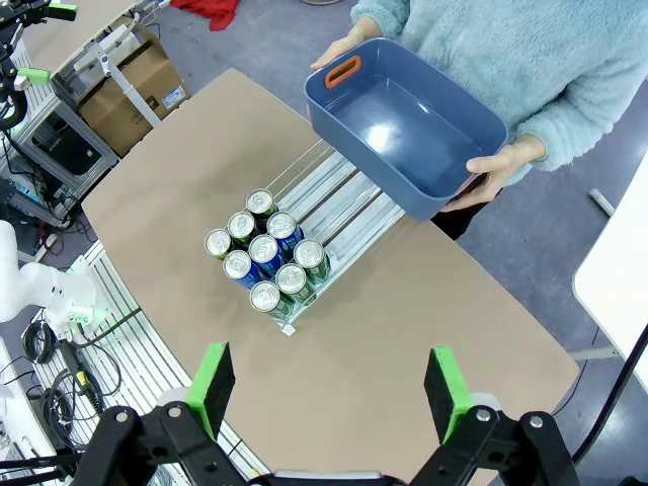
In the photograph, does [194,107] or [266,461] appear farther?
[194,107]

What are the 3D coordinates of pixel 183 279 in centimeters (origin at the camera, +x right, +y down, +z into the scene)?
(-31.1, 5.8, 77.7)

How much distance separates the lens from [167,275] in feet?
2.575

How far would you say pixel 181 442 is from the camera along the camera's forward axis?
0.086 m

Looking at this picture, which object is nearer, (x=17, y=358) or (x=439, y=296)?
(x=439, y=296)

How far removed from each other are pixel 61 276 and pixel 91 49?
1.198 m

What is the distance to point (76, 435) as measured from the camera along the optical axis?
81.2 centimetres

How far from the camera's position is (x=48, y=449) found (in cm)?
76.2

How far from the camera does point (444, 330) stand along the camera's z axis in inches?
26.99

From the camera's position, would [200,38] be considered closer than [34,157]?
No

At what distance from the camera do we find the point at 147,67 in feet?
5.602

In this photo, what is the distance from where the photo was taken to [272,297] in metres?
0.595

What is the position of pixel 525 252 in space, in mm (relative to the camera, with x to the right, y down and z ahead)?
(1014, -8, 1625)

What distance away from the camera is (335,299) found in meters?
0.727

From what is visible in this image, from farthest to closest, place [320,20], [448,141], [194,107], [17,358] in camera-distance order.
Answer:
[320,20] → [17,358] → [194,107] → [448,141]

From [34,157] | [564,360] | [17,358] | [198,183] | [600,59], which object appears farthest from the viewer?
[17,358]

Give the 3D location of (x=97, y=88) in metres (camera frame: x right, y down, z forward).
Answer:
(-1.314, -0.968, 1.690)

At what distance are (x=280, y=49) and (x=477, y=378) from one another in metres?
2.191

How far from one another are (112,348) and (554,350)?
1108 mm

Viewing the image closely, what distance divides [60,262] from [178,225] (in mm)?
1629

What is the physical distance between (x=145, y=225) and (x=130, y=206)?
0.272 feet

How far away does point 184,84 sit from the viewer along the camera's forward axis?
6.313 ft

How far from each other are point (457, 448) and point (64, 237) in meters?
2.437
